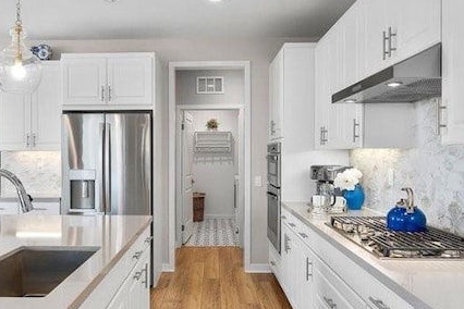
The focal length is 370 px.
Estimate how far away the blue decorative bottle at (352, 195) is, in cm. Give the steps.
Edges: (359, 183), (359, 210)
True size: about 22.1 cm
Size in the image = 210 - 183 = 27 px
Depth = focal length * true size / size in the image = 370 * 22.1 / 27 = 302.9 cm
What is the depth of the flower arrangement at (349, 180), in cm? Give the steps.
Edges: (334, 179), (361, 179)
True size: about 21.6 cm
Size in the image = 361 - 334 = 27 px
Depth = focal length * true size / size in the image = 370 * 21.6 / 27 = 296.0 cm
